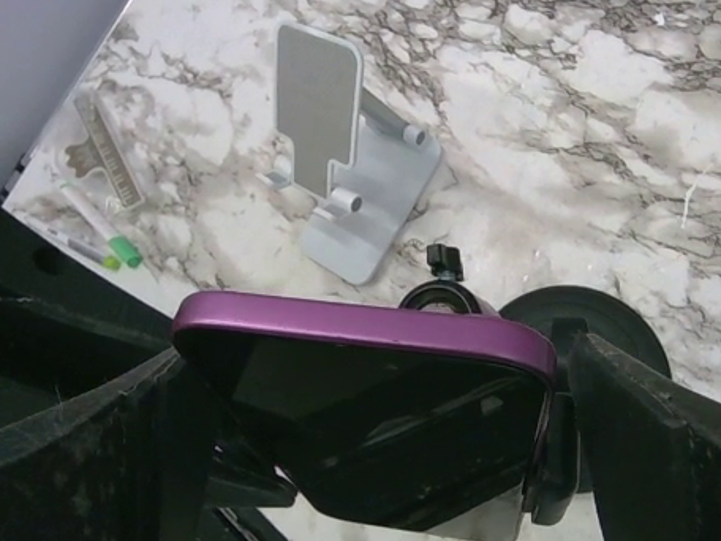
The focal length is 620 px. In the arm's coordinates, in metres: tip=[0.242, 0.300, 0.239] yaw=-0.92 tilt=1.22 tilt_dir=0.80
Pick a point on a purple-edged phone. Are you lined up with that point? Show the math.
Purple-edged phone: pixel (402, 419)
Where the gripper would land if lowered vertically: (394, 351)
Gap right in the image ≈ 0.007 m
Gap up in the image ≈ -0.017 m
Image right, in the arm's axes = (cos(yaw), sin(yaw)) = (cos(-0.92), sin(-0.92)) = (0.606, -0.796)
Image up, in the arm's axes = (-sin(yaw), cos(yaw)) = (0.796, 0.606)
Move = gap right · image right + gap up · image up = 0.007 · (0.606, -0.796) + (-0.017) · (0.796, 0.606) = (-0.009, -0.016) m
New position = tip + move = (0.242, 0.300) + (-0.009, -0.016) = (0.233, 0.284) m
Length of the move = √((-0.009)² + (-0.016)²) = 0.018 m
Lined up (within 0.02 m)? 0.018 < 0.02, so yes
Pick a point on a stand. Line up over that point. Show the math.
Stand: pixel (367, 174)
Where the gripper would land if lowered vertically: (394, 351)
Gap right in the image ≈ -0.112 m
Gap up in the image ≈ 0.165 m
Image right, in the arm's axes = (cos(yaw), sin(yaw)) = (cos(-0.92), sin(-0.92)) = (0.606, -0.796)
Image up, in the arm's axes = (-sin(yaw), cos(yaw)) = (0.796, 0.606)
Move = gap right · image right + gap up · image up = -0.112 · (0.606, -0.796) + 0.165 · (0.796, 0.606) = (0.063, 0.189) m
New position = tip + move = (0.242, 0.300) + (0.063, 0.189) = (0.305, 0.489) m
Length of the move = √(0.063² + 0.189²) = 0.199 m
Lined up already (within 0.02 m)? 0.199 ≥ 0.02, so no
